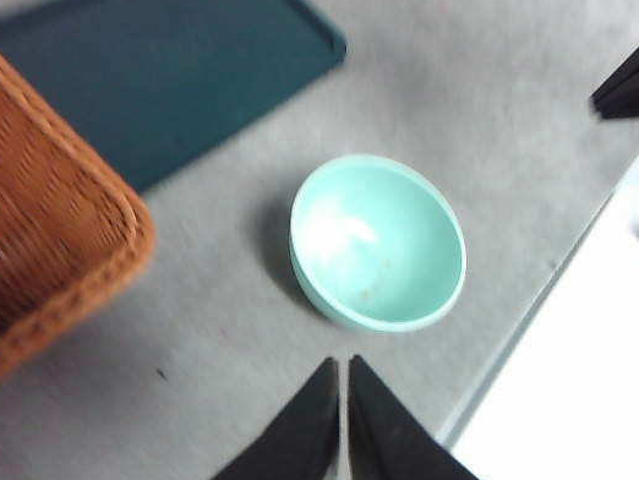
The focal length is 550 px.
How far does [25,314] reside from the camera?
31.5 cm

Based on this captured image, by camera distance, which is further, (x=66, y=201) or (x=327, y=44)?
(x=327, y=44)

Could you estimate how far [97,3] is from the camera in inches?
17.05

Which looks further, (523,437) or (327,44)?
(327,44)

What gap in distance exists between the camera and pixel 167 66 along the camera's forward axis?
16.80 inches

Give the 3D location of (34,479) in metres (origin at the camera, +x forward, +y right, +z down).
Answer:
(0.291, -0.145, 0.122)

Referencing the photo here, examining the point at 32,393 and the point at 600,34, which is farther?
the point at 600,34

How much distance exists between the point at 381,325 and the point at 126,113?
0.232 m

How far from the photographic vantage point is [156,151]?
0.392 m

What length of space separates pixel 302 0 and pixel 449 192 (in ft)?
0.712

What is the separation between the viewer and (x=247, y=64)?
1.485 feet

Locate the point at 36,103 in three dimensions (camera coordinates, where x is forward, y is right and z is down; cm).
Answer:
(31.1, -15.4, -7.4)

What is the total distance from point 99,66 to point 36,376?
221 mm

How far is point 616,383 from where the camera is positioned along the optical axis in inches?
16.64

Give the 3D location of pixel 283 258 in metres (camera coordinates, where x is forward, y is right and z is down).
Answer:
(0.389, -0.025, 0.013)

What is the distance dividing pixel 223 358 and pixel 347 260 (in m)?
0.115

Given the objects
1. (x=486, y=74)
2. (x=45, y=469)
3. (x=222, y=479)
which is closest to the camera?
(x=222, y=479)

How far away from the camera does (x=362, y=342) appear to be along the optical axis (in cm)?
38.0

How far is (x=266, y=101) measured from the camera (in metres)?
0.441

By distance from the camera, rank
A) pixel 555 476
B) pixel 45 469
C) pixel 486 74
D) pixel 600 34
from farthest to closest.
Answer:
1. pixel 600 34
2. pixel 486 74
3. pixel 555 476
4. pixel 45 469

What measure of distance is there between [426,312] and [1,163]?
0.884ft

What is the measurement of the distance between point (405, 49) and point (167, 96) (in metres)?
0.236

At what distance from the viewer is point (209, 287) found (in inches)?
14.32
